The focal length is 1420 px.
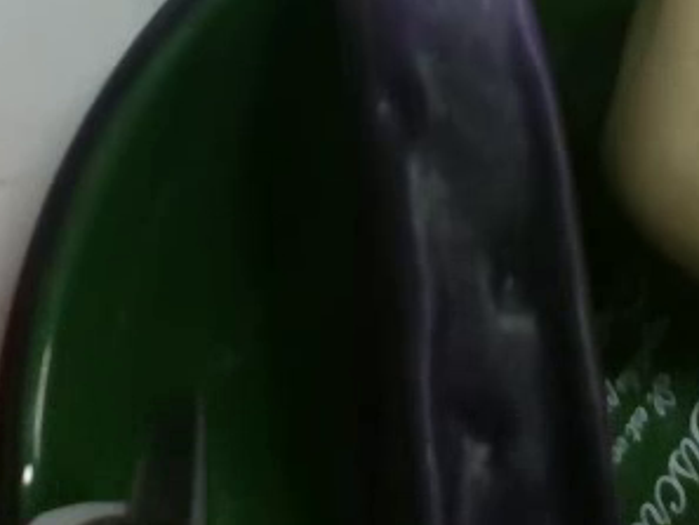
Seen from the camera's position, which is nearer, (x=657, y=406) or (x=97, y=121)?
(x=97, y=121)

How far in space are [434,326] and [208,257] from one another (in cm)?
5.0

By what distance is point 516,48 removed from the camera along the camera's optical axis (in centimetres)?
20.2

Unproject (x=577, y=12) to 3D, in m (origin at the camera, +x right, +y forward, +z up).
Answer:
(0.040, 0.250, 0.044)

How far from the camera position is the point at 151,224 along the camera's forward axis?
22.2 centimetres

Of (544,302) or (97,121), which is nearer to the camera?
(544,302)

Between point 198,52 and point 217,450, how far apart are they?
0.064m

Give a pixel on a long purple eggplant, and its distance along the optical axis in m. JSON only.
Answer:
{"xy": [460, 205], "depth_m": 0.197}

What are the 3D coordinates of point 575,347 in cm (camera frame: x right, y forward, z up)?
(3.1, 19.6, -1.1)

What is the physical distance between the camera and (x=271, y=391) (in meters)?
0.234

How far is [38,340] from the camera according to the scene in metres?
0.210

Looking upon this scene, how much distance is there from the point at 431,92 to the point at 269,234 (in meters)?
0.046

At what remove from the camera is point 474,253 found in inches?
7.72

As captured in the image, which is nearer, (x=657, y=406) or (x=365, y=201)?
(x=365, y=201)

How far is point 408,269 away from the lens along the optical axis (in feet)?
0.644

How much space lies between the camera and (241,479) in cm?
23.1

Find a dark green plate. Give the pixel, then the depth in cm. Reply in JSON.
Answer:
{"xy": [130, 323], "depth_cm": 22.1}

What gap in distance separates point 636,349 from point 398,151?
69 millimetres

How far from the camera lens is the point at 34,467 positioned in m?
0.208
